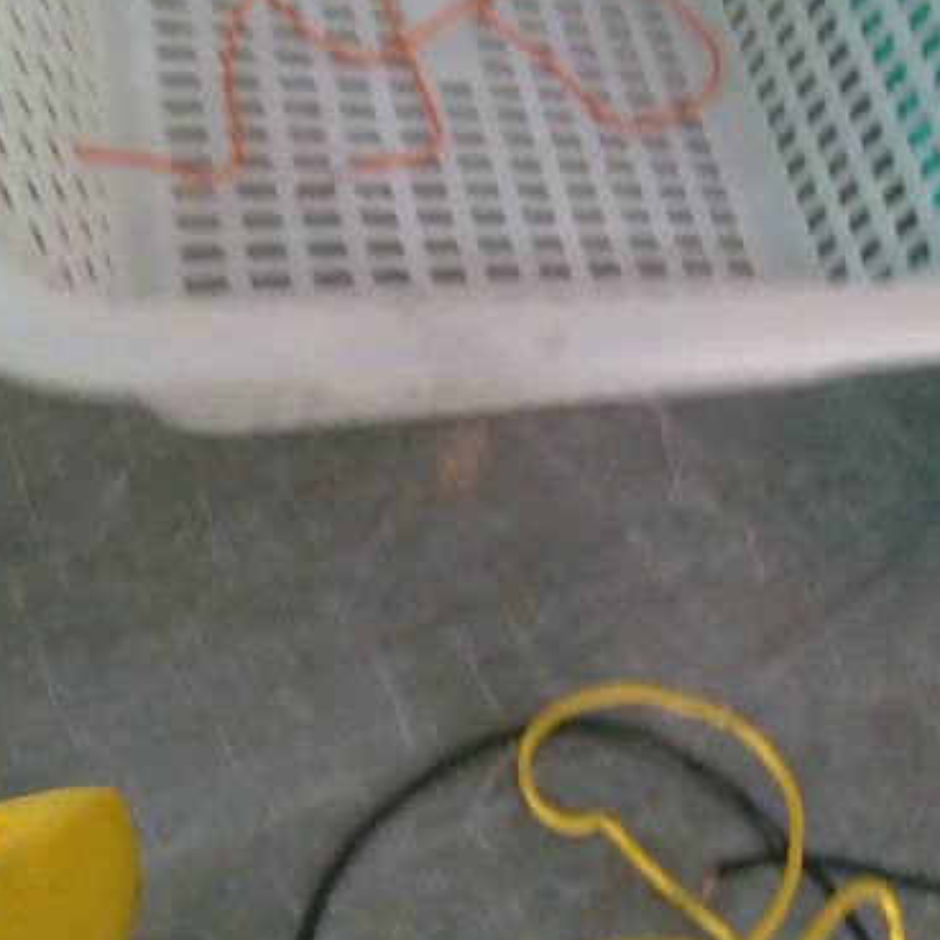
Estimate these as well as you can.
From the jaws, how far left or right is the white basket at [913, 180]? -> The lateral offset of the white basket at [913, 180] from the gripper fingertips is 0.082 m to the right.
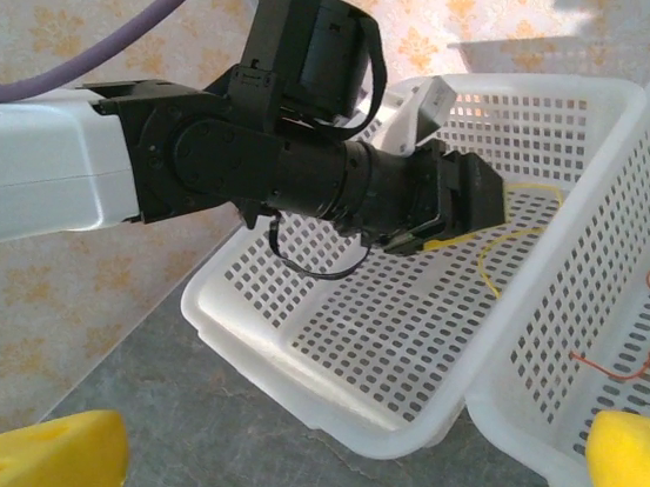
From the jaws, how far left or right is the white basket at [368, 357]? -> The lateral offset of the white basket at [368, 357] from the gripper fingertips is 0.010 m to the right.
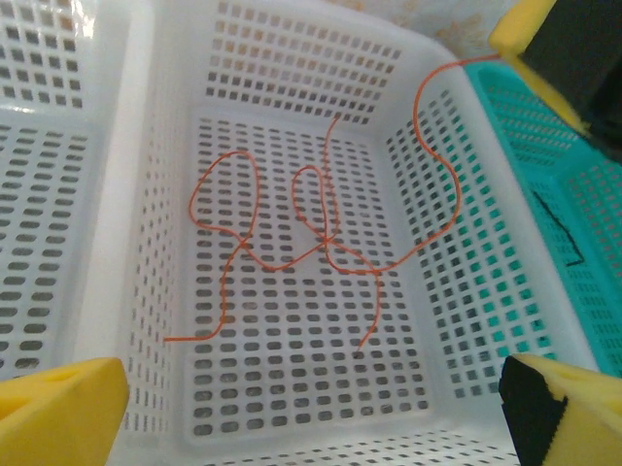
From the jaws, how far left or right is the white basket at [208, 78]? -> The lateral offset of the white basket at [208, 78] from the gripper fingertips is 0.089 m to the left.
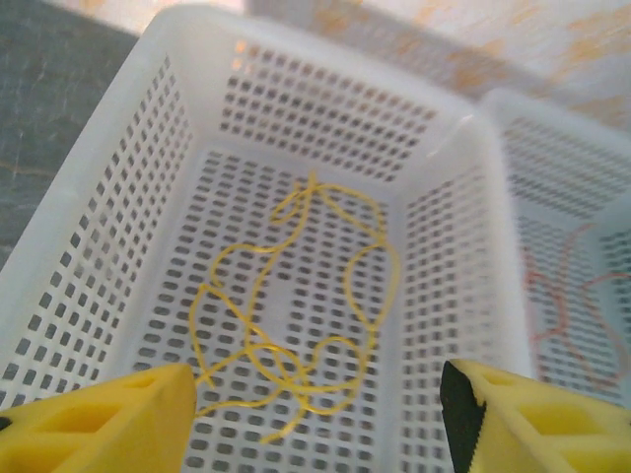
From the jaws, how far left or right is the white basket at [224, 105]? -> The lateral offset of the white basket at [224, 105] from the gripper fingertips is 0.076 m to the left.
